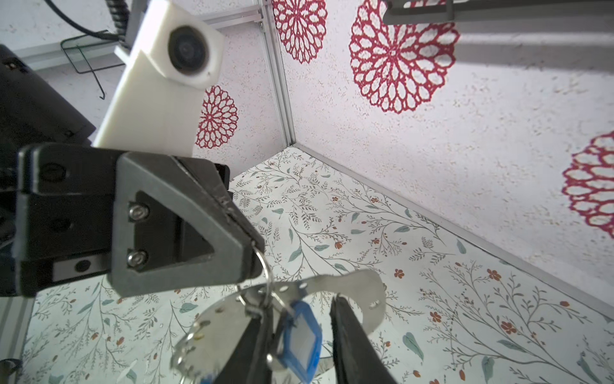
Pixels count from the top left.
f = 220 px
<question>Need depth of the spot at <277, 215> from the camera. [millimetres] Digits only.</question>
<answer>521</answer>
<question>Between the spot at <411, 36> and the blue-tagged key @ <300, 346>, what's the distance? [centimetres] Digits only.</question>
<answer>44.6</answer>
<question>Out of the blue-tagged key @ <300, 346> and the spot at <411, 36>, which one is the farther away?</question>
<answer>spot at <411, 36></answer>
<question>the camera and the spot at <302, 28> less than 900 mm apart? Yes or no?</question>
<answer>Yes</answer>
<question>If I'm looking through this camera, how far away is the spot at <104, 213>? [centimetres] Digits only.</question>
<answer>10.6</answer>
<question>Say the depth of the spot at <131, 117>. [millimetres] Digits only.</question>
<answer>113</answer>
